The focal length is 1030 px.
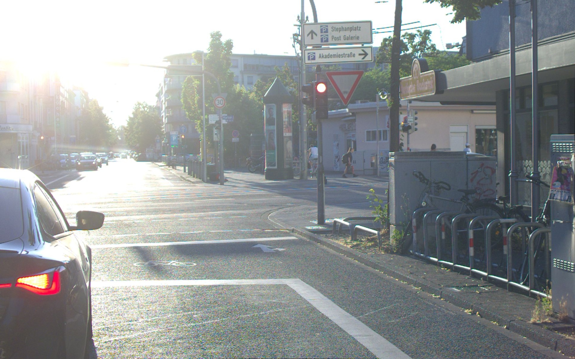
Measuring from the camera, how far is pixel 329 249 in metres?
16.9

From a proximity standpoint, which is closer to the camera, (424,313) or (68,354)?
(68,354)

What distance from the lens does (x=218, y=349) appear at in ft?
26.9

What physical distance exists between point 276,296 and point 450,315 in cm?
210

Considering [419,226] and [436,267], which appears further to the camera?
[419,226]

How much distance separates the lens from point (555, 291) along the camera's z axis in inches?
429

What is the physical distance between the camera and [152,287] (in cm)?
1202

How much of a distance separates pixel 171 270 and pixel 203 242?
440 centimetres

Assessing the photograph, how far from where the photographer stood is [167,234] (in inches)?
778

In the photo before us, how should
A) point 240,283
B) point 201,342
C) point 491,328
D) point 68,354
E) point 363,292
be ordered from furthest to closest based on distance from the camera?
1. point 240,283
2. point 363,292
3. point 491,328
4. point 201,342
5. point 68,354

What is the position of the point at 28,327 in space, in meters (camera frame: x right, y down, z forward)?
(-1.17, 0.68, 4.66)

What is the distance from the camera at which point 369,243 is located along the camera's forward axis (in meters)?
17.1

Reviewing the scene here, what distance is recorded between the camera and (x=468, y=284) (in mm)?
11706

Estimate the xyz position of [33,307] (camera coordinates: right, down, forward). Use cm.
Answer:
(-119, 62, 484)

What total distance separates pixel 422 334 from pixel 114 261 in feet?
22.7

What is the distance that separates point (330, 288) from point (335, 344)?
346 cm

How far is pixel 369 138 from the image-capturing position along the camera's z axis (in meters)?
58.9

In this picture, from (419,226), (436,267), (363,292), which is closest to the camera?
(363,292)

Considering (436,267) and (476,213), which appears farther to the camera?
(476,213)

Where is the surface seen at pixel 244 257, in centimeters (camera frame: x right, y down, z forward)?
(-63, 123, 1562)

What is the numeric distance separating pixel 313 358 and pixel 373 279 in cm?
516

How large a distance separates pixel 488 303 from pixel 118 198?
81.4 feet

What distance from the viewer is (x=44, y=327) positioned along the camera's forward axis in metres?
4.76
